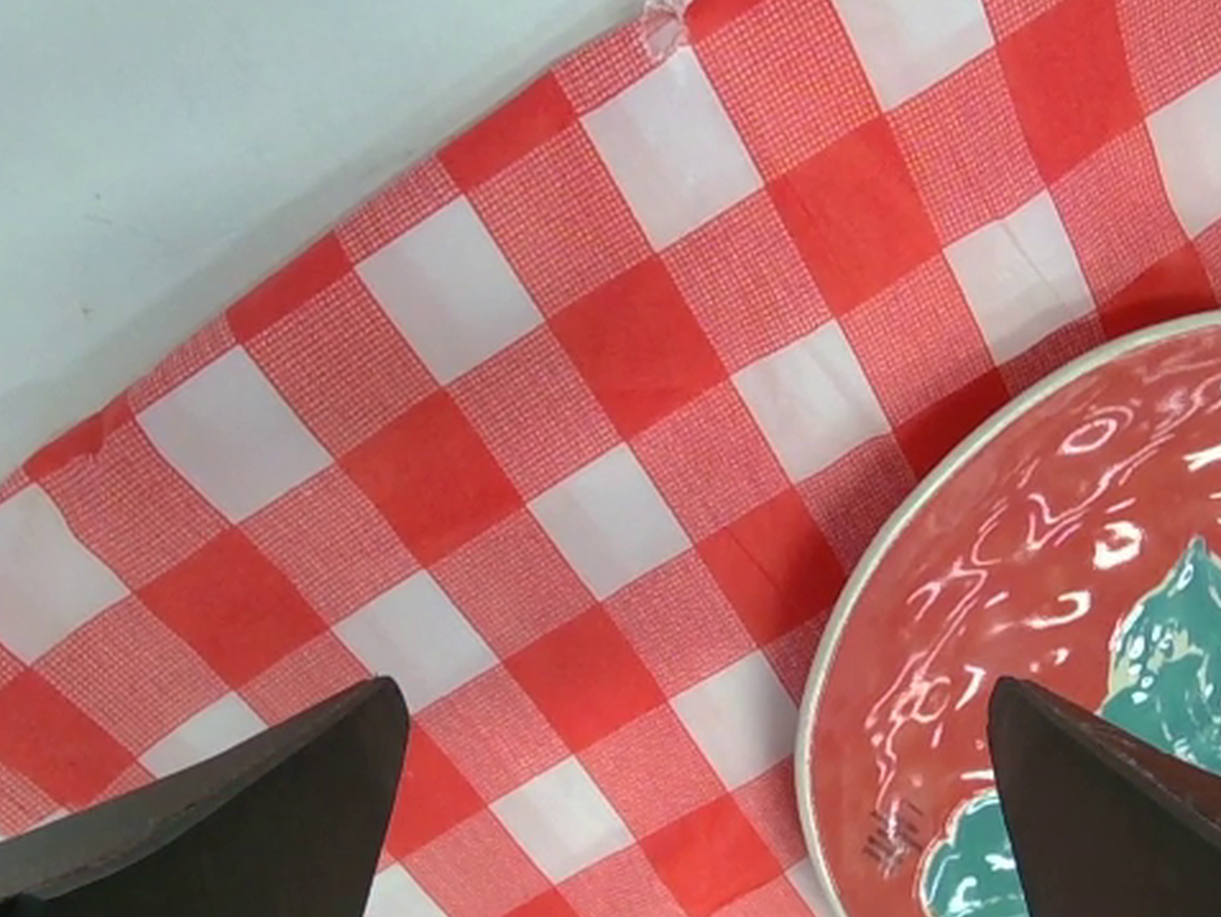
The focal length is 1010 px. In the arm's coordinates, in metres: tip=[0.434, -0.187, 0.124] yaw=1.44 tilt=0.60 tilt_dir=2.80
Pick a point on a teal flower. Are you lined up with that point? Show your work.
Teal flower: at (1209, 698)
Spot straight below the gripper: (640, 535)
Gap right in the picture: about 0.159 m
Gap up in the picture: about -0.053 m
Picture right, in the arm's axes = (cos(yaw), sin(yaw)) = (cos(1.44), sin(1.44)) = (0.130, 0.991)
Picture up, in the arm's axes = (-sin(yaw), cos(yaw)) = (-0.991, 0.130)
Move = gap right * picture right + gap up * picture up = 0.159 * (0.130, 0.991) + (-0.053) * (-0.991, 0.130) = (0.073, 0.151) m
Target = tip + move = (0.434, -0.187) + (0.073, 0.151) = (0.507, -0.036) m
Distance to move = sqrt(0.073^2 + 0.151^2) = 0.168 m
Lined up (within 0.02 m)? 0.168 >= 0.02, so no
